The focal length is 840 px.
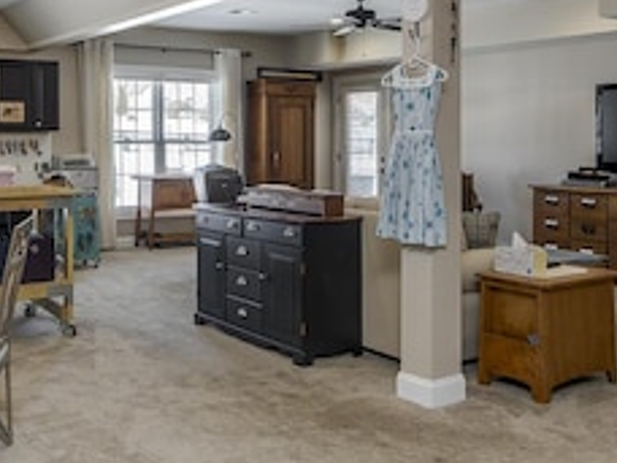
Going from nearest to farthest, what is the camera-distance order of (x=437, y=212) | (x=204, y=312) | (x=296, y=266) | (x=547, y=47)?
1. (x=437, y=212)
2. (x=296, y=266)
3. (x=204, y=312)
4. (x=547, y=47)

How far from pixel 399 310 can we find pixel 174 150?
18.4 ft

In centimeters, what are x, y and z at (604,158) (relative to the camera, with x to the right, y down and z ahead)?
(257, -68, 764)

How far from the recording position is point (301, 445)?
11.8 feet

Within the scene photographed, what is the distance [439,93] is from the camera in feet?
13.1

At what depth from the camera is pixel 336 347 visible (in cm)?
491

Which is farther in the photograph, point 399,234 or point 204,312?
point 204,312

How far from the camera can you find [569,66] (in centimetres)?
828

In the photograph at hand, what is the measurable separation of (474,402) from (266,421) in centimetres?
103

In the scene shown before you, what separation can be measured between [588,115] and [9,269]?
6469 mm

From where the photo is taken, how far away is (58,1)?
23.0 feet

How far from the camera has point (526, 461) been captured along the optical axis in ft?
11.5

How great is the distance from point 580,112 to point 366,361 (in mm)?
4467

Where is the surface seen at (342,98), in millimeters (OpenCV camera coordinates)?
(406, -1732, 10744)

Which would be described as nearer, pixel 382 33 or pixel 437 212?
pixel 437 212

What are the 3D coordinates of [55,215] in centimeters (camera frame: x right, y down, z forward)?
(-175, -12, 563)

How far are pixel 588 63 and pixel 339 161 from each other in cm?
355

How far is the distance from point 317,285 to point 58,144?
4.88 metres

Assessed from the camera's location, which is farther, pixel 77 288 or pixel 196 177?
pixel 196 177

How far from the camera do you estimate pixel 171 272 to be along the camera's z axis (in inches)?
305

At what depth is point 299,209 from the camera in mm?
4887

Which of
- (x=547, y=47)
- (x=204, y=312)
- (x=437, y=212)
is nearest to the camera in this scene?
(x=437, y=212)

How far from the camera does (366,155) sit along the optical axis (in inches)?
419
